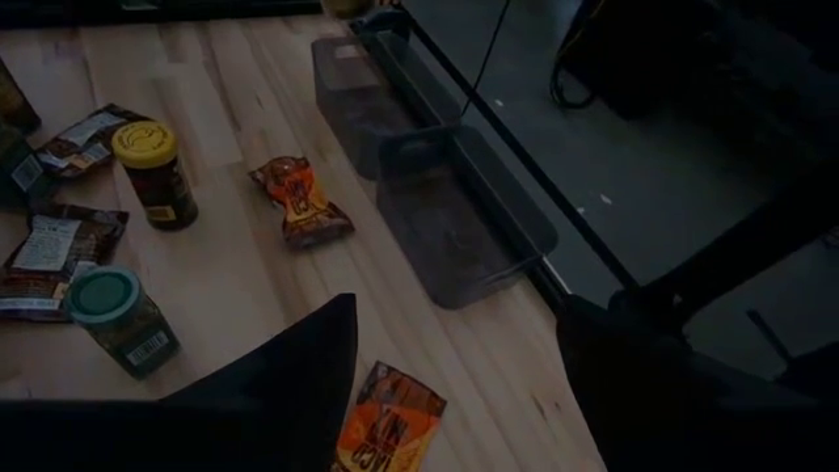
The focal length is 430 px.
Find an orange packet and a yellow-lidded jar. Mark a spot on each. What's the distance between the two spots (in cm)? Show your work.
Orange packet: at (391, 425), depth ≈ 37.1 cm
Yellow-lidded jar: at (144, 142), depth ≈ 36.7 cm
Offset in the image plane ≈ 32.6 cm
Depth offset = 37.1 − 36.7 = 0.4 cm
Total distance = √(offset in the image plane² + depth offset²) = √(32.6² + 0.4²) = 32.6 cm
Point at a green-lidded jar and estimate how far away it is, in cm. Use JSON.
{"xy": [109, 306], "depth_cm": 28.3}
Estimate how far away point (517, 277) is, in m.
0.47
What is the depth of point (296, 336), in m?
0.08
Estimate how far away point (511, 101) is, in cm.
222.0
